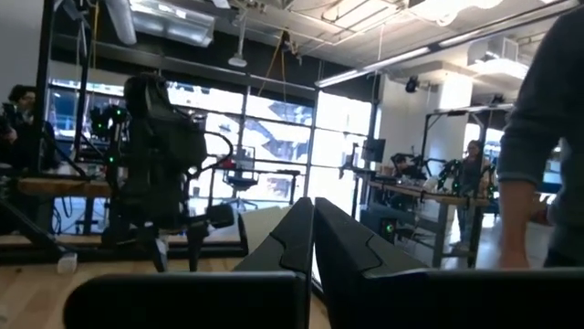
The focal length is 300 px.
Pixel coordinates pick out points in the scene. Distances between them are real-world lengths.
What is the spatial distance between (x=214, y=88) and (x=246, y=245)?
4.222m

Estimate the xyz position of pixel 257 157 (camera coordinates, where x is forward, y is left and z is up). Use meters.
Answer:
(4.791, 0.520, 0.078)

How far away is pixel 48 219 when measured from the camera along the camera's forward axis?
1.537 meters

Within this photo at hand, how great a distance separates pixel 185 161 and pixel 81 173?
1598 mm

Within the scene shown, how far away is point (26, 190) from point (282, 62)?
4039 mm

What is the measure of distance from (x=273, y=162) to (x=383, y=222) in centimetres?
203.7

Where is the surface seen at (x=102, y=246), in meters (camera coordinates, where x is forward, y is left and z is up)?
(0.685, 0.435, -0.194)

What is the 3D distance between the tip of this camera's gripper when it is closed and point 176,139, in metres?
0.381

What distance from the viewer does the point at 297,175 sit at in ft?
16.351

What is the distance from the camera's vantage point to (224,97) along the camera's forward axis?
4.562 m

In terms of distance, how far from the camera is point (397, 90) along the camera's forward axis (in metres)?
5.039

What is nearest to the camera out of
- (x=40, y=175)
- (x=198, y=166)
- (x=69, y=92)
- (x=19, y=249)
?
(x=198, y=166)

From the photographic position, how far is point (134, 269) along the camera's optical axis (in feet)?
2.087

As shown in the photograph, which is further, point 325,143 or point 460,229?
point 325,143

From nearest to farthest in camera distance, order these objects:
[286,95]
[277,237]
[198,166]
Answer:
1. [277,237]
2. [198,166]
3. [286,95]

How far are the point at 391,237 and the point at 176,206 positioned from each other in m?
3.534

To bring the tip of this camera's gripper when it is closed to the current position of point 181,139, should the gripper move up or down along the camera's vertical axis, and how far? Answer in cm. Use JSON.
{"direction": "up", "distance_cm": 5.3}

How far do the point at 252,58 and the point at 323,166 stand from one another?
6.930ft

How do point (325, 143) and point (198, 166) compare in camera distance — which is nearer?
point (198, 166)

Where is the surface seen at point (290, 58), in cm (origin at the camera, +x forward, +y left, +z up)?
(490.6, -0.6, 170.3)

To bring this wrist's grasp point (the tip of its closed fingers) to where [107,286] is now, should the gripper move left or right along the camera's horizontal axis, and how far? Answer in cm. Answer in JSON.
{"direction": "left", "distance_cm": 3.3}

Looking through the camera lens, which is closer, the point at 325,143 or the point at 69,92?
the point at 69,92

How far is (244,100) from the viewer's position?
4662 millimetres

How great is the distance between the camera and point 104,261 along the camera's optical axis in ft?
2.148

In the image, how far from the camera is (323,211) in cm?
9.1

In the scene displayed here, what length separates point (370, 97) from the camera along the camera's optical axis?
17.531 ft

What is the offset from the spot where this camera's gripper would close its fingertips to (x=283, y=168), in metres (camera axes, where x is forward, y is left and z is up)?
(4.813, 0.125, -0.082)
